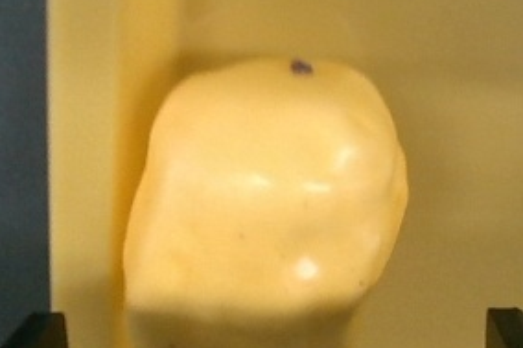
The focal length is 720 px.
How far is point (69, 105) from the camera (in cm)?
15.4
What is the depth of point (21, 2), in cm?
16.7
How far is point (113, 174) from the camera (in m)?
0.161
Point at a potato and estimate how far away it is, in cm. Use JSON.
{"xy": [264, 236], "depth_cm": 14.0}
